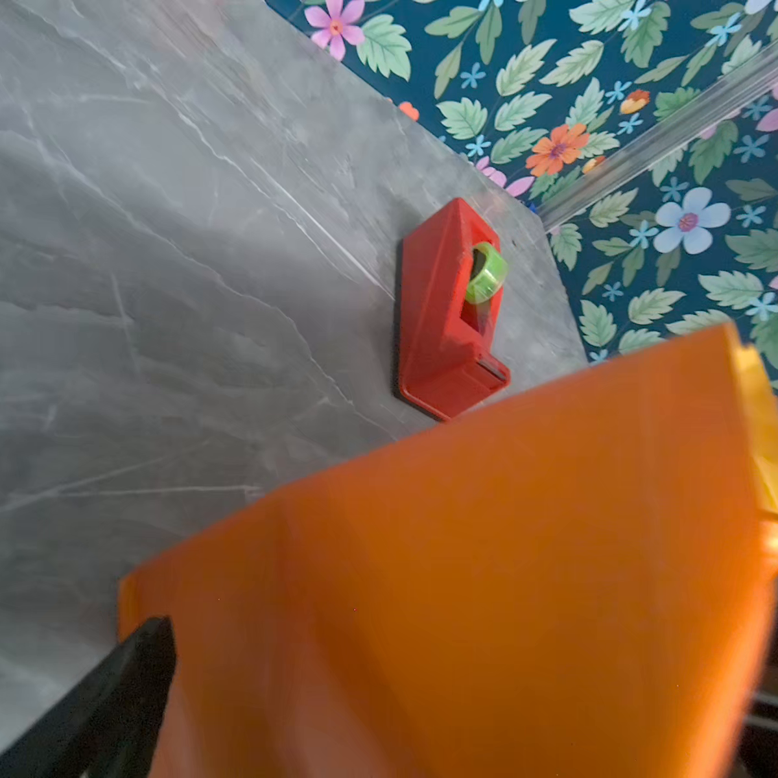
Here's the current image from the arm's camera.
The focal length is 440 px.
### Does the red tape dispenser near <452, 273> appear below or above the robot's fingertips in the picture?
Above.

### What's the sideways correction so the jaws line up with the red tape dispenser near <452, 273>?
Right by 6 cm.

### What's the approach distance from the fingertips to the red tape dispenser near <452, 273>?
About 26 cm.

